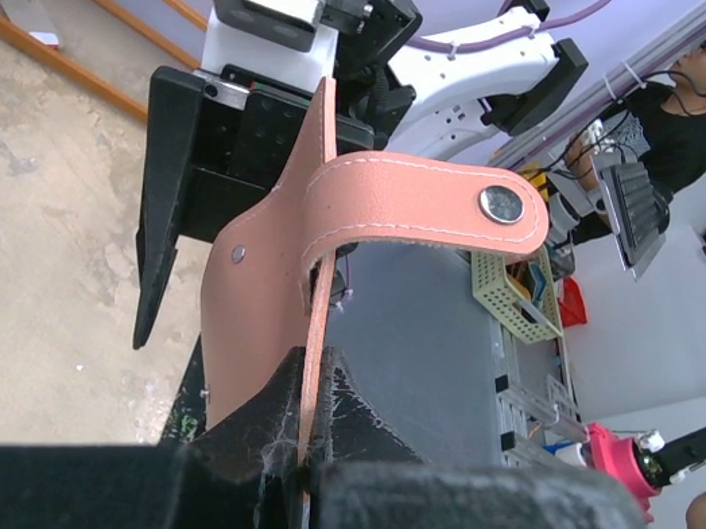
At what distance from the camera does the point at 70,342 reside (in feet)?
1.612

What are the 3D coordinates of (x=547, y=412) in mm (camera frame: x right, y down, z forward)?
(377, 287, 1012)

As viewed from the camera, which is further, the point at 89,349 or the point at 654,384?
the point at 654,384

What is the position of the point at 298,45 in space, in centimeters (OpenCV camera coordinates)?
(-2.3, -9.2, 22.0)

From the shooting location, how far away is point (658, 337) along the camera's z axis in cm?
300.8

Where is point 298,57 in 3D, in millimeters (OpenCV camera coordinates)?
(-24, -91, 229)

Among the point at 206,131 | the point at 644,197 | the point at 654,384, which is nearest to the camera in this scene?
the point at 206,131

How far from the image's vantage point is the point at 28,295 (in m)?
0.486

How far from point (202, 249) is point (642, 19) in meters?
0.696

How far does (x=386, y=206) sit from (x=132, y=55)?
77.1 centimetres

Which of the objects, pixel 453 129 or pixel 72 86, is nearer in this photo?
pixel 453 129

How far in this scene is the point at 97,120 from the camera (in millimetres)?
647

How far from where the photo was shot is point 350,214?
0.103 meters

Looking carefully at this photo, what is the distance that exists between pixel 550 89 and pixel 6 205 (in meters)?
0.541

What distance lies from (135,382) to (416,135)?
399 mm

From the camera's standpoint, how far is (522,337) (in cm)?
111.8

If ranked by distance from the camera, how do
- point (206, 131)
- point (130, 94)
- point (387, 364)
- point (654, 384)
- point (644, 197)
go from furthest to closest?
point (654, 384)
point (644, 197)
point (387, 364)
point (130, 94)
point (206, 131)

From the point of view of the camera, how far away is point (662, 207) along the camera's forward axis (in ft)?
3.491

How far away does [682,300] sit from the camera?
3.004 meters

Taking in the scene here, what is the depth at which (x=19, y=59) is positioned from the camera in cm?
61.1

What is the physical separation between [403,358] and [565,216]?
97.7cm

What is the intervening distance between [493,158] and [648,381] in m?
2.592

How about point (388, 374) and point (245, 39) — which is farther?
point (388, 374)
